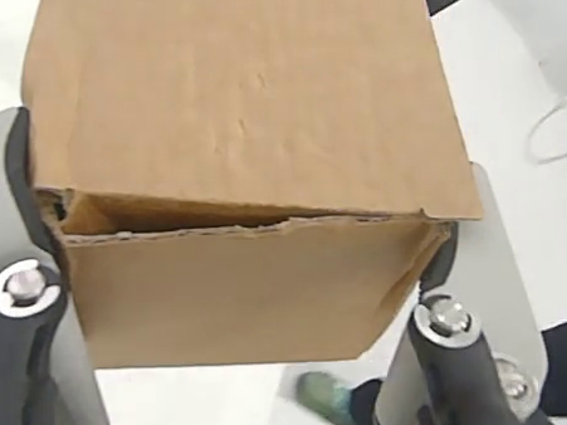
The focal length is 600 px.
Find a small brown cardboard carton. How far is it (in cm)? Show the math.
Location: (253, 172)
Edge pixels: (31, 137), (456, 125)
Size in pixels = sqrt((456 - 31)^2 + (137 - 125)^2) = 425 px
True size ≈ 7.7 cm
Distance from the camera = focal length * true size / size in pixels = 600 * 7.7 / 425 = 10.9 cm
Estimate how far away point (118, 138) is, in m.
0.104
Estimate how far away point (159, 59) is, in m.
0.113
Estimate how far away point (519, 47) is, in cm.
413.0
